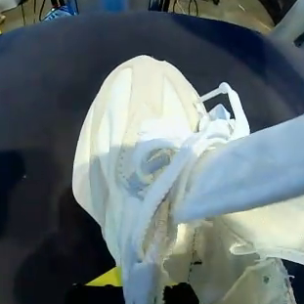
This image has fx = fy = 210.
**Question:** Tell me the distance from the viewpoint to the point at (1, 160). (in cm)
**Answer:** ~17.2 cm

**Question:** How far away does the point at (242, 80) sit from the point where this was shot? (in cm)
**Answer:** ~24.3 cm

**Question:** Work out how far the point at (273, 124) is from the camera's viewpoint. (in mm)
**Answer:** ~230 mm

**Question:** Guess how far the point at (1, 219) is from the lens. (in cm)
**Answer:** ~15.4 cm

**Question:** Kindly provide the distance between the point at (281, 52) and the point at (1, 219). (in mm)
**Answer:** ~477 mm

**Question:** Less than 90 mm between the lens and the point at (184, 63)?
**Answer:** No

